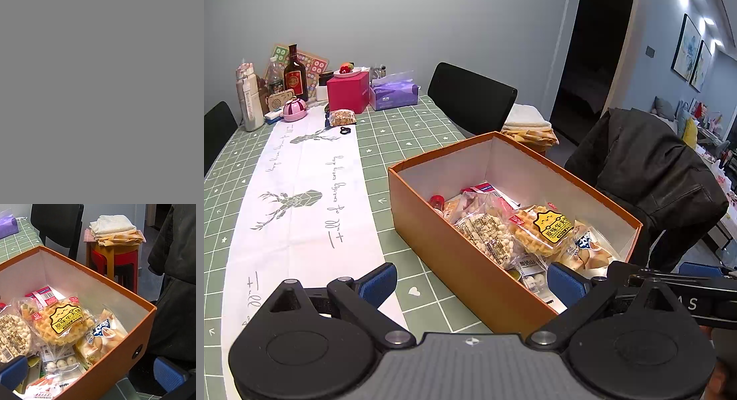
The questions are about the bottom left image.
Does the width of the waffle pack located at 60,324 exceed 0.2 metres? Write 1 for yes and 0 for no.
0

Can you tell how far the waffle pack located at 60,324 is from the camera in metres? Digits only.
0.288

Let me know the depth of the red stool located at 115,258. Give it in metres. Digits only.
1.043

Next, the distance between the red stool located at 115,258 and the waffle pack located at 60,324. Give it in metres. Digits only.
0.835

